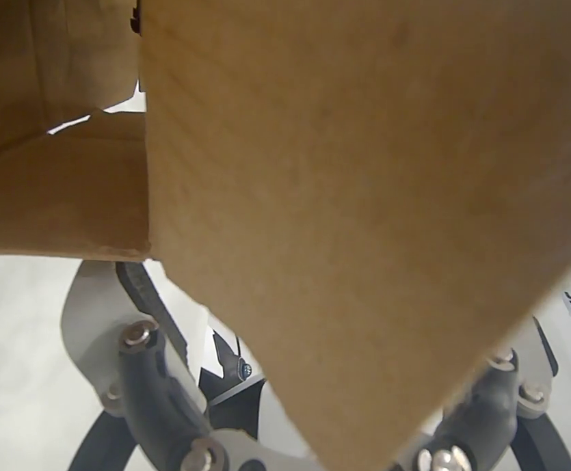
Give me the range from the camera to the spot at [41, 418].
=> 9.5 inches
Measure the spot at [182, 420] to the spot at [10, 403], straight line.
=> 9.5 inches
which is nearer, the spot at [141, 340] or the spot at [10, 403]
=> the spot at [141, 340]
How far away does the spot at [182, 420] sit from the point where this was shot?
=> 2.6 inches
